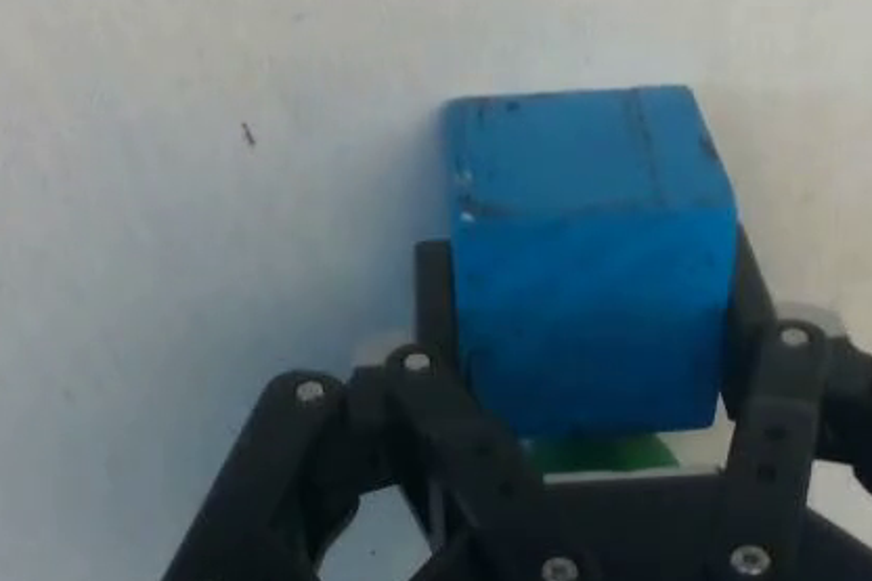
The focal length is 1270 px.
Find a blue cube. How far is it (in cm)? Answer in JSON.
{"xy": [590, 200], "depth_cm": 21.6}
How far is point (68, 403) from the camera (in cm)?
30.0
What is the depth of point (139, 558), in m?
0.333
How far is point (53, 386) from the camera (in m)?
0.297
